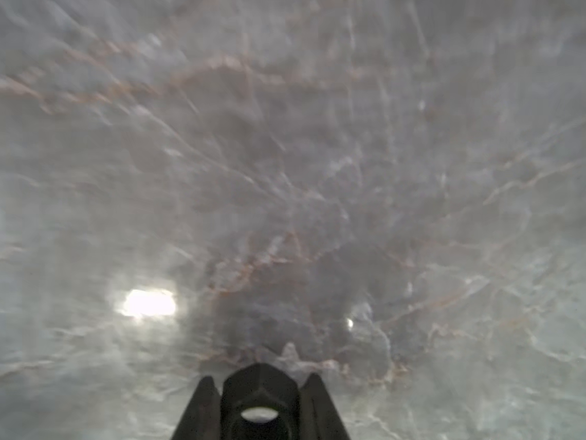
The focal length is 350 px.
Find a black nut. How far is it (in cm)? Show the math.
Position in the image: (260, 395)
Edges: (222, 415), (297, 415)
Apparent size = 297 - 222 = 75 px
Actual size ≈ 1.8 cm
Depth = focal length * actual size / apparent size = 350 * 1.8 / 75 = 8.4 cm
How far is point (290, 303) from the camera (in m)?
0.102
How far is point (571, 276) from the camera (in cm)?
9.9
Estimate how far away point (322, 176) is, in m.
0.094
